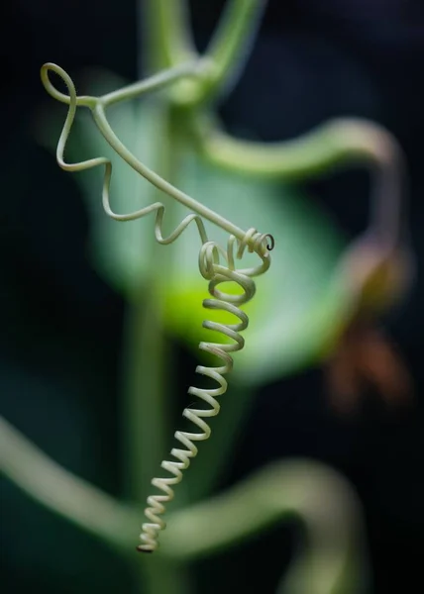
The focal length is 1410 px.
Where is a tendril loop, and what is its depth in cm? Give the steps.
Position in the image: (207, 269)
Edge pixels: (132, 87), (156, 546)
Apparent size = √((156 − 132)² + (546 − 87)²) = 460 px
True size ≈ 7.0 cm
Depth = focal length × true size / apparent size = 1410 × 7.0 / 460 = 21.5 cm
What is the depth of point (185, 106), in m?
0.294
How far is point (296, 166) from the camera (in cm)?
30.3
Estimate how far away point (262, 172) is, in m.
0.307
